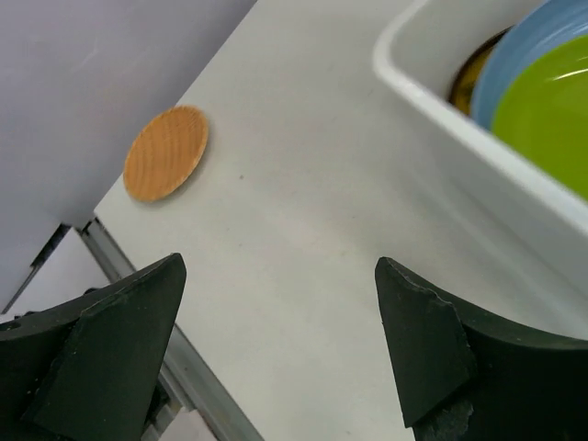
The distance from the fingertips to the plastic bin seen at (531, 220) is 19 cm.
